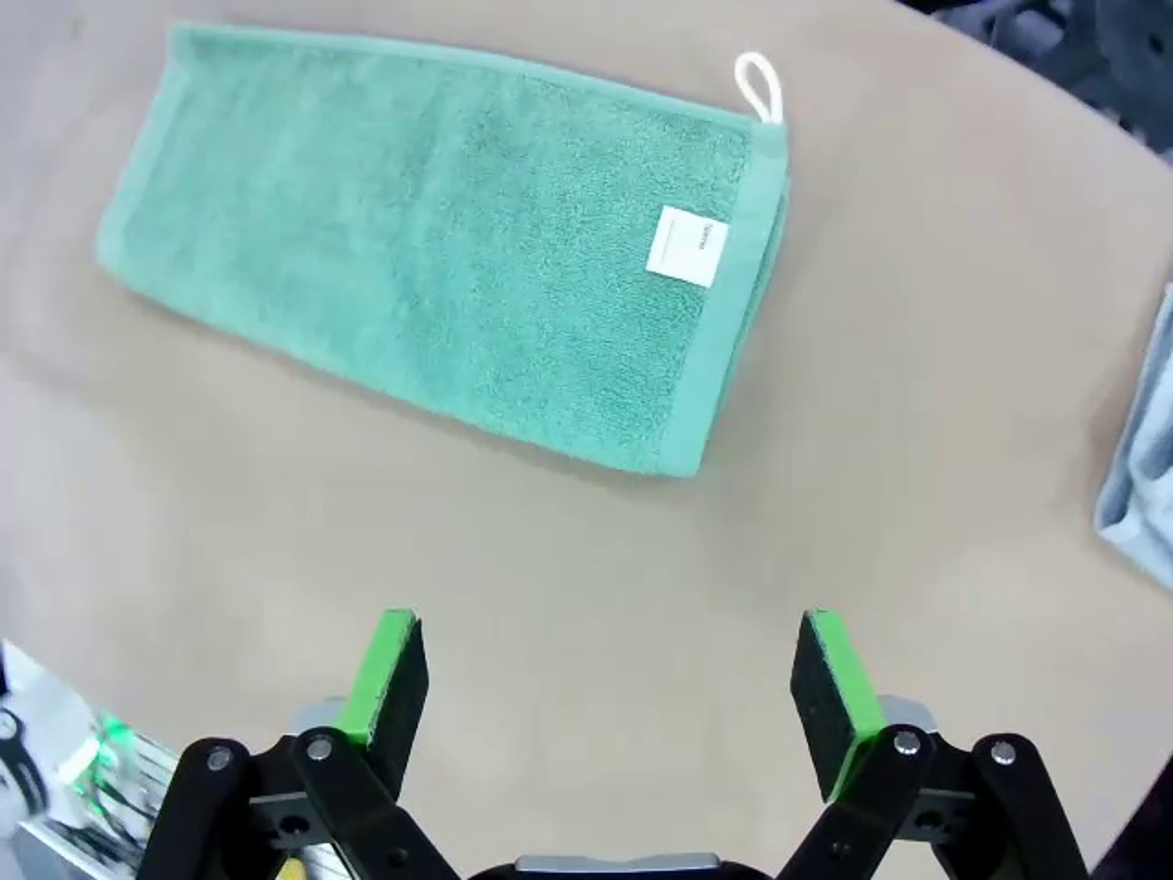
1. how wide the small white tag is? Tell me briefly.
Probably around 3.2 cm.
2. Distance of the small white tag from the lens? Tell me briefly.
Depth: 29.7 cm.
